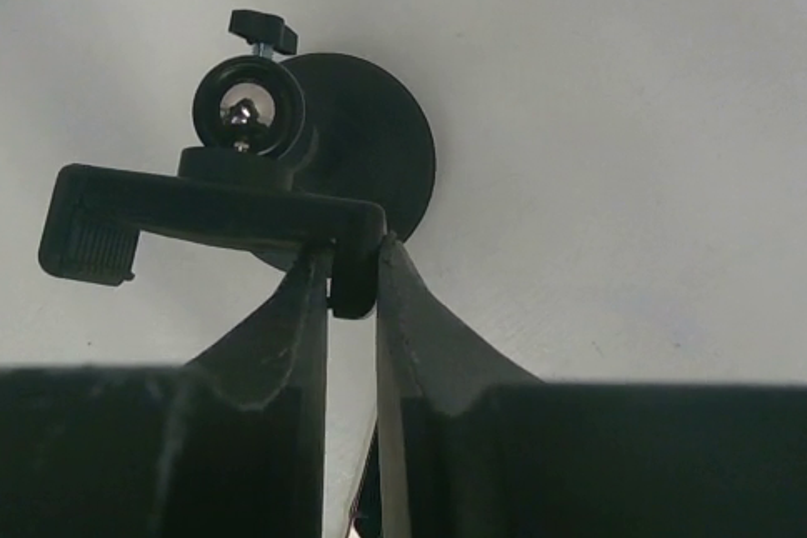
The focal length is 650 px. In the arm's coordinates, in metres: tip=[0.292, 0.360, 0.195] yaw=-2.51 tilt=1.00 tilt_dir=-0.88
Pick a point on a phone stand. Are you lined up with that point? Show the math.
Phone stand: at (224, 210)
Spot straight below the gripper: (354, 257)
Gap right in the picture ≈ -0.028 m
Gap up in the picture ≈ 0.011 m
Picture right, in the arm's axes = (cos(yaw), sin(yaw)) = (cos(-2.51), sin(-2.51)) = (-0.807, -0.590)
Picture up, in the arm's axes = (-sin(yaw), cos(yaw)) = (0.590, -0.807)
Move = gap right × picture right + gap up × picture up = -0.028 × (-0.807, -0.590) + 0.011 × (0.590, -0.807) = (0.029, 0.008) m
Target = tip + move = (0.292, 0.360) + (0.029, 0.008) = (0.321, 0.368) m
Distance to move = √(0.029² + 0.008²) = 0.030 m
Lined up (within 0.02 m)? 0.030 ≥ 0.02, so no
